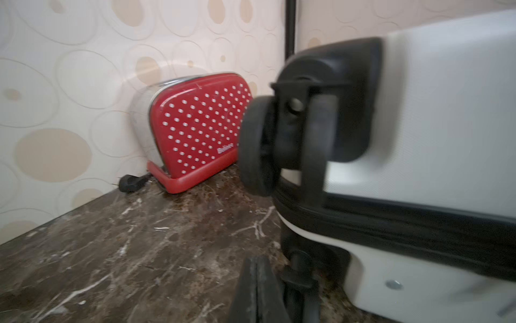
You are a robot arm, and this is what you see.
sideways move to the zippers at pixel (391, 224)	8.6 centimeters to the right
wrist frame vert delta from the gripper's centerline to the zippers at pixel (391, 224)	0.3 centimeters up
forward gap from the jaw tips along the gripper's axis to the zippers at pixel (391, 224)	2.3 centimeters
